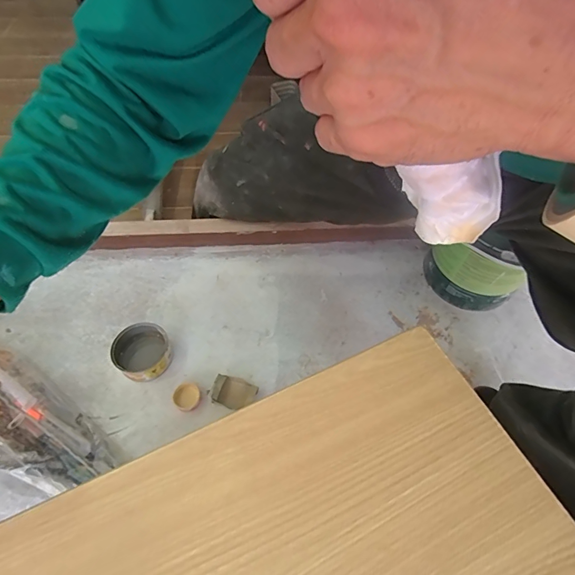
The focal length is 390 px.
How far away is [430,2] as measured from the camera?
105 millimetres

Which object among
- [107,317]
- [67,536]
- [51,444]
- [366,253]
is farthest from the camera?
[366,253]

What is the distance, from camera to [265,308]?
0.684 metres

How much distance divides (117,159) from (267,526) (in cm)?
26.4

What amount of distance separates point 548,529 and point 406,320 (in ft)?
1.587

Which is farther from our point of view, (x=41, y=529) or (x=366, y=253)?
(x=366, y=253)

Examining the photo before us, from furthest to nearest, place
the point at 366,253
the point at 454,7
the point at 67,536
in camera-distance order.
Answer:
1. the point at 366,253
2. the point at 67,536
3. the point at 454,7

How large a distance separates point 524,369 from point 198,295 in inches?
21.90

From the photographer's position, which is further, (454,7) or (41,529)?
(41,529)

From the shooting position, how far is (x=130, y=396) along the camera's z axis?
0.597m

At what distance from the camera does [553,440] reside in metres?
0.320

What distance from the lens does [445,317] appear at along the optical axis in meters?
0.682

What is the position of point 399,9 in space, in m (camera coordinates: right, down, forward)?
(0.030, -0.076, 0.106)

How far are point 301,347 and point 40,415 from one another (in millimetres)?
391

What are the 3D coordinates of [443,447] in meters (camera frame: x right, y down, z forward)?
(0.091, 0.094, 0.228)

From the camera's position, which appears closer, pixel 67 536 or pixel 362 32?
pixel 362 32

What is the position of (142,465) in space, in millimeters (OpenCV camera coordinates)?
(-82, 100, 220)

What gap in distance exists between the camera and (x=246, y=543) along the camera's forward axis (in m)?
0.201

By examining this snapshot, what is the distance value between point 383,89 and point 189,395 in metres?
0.544

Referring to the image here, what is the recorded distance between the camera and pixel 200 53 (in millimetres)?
285

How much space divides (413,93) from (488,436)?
0.202 m

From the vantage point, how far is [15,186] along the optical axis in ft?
0.758

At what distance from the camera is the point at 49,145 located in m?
0.249
